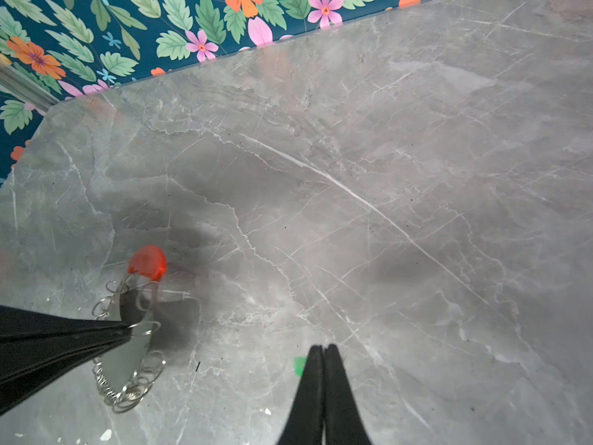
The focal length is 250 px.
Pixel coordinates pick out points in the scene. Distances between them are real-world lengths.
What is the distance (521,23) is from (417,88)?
0.456 feet

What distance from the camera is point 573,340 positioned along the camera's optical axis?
6.17 inches

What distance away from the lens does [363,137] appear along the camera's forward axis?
283 millimetres

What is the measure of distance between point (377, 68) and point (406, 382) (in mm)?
333

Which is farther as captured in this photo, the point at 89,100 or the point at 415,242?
the point at 89,100

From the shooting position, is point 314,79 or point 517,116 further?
point 314,79

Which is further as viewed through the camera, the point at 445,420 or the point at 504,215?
the point at 504,215

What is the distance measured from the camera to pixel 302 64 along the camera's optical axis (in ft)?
1.219

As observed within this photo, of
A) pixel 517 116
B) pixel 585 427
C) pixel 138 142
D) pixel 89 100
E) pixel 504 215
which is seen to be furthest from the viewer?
pixel 89 100

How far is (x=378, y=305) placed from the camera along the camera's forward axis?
21.5cm

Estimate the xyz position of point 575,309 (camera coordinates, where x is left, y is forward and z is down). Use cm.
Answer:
(-20.3, 16.1, 6.0)

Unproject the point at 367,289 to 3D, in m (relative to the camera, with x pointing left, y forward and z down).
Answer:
(-0.066, 0.224, 0.057)

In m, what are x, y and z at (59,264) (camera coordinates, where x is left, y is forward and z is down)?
(0.340, 0.405, 0.057)

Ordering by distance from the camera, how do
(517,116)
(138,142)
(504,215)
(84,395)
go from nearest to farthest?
1. (504,215)
2. (517,116)
3. (84,395)
4. (138,142)

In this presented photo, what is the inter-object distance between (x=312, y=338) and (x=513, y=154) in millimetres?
248

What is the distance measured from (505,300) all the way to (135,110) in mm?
618

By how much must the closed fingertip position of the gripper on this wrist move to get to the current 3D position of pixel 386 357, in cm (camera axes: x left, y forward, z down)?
(-6.4, 10.4, 5.6)

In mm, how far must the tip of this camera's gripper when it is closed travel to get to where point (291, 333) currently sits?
150

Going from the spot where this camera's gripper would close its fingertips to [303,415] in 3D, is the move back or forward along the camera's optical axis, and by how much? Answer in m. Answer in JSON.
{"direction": "back", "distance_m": 0.031}

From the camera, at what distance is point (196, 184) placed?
0.361 meters

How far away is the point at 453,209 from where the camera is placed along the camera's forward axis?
0.217 metres

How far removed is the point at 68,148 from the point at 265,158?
0.453 meters

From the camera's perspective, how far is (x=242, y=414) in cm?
22.9

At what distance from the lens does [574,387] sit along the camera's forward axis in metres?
0.149

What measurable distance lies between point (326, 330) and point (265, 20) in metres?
0.467

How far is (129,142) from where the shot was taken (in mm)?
462

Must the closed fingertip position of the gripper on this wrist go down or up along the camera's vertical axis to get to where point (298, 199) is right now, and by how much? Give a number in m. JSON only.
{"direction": "up", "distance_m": 0.073}
